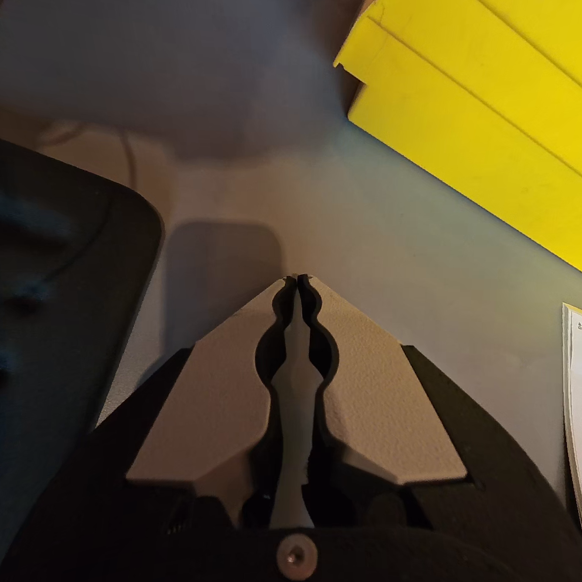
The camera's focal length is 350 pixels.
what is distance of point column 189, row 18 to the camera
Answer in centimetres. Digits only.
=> 17.5
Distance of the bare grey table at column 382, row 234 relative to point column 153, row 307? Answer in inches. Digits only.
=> 4.5
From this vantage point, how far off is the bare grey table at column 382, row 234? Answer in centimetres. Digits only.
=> 18.0
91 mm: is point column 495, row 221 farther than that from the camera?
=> yep
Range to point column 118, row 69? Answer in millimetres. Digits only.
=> 156
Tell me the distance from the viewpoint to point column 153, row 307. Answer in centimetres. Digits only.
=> 13.6
